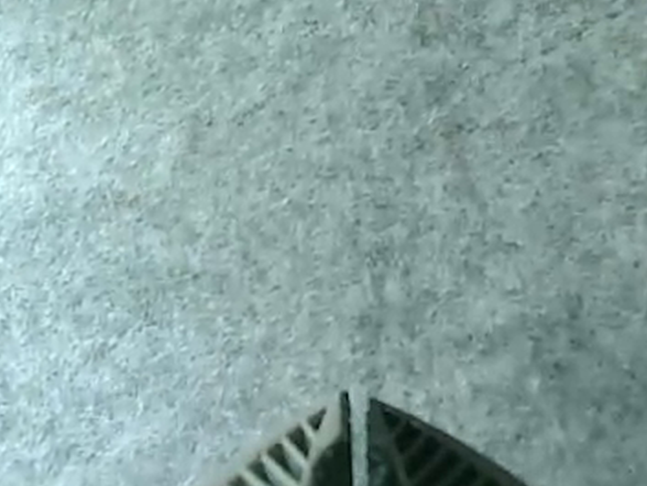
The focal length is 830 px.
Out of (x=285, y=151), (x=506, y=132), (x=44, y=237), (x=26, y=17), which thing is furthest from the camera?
(x=26, y=17)

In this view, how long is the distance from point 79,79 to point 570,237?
162 millimetres

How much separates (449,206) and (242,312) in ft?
0.189

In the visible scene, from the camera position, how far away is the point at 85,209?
0.799 ft

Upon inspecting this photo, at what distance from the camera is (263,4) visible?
241 millimetres

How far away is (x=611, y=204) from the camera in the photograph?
173 millimetres

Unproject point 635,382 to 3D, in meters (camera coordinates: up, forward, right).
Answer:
(-0.028, 0.158, 0.062)

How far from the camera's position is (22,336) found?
238mm

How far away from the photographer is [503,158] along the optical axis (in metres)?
0.189

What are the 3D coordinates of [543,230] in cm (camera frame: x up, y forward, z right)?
(0.3, 17.8, 4.8)

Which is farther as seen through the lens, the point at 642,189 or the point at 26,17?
the point at 26,17

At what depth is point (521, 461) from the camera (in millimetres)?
163

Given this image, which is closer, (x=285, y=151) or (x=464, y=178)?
(x=464, y=178)

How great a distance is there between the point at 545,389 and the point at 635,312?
0.024 meters

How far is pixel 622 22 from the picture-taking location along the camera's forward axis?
187 millimetres

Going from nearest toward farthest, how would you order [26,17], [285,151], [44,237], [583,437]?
[583,437]
[285,151]
[44,237]
[26,17]

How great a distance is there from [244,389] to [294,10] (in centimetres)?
10.6

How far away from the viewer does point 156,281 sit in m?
0.223

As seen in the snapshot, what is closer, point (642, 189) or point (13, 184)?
point (642, 189)

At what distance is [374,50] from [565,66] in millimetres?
51

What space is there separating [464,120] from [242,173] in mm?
61

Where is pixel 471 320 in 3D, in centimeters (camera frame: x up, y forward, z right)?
(-1.7, 17.9, 3.2)

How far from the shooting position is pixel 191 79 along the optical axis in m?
0.243
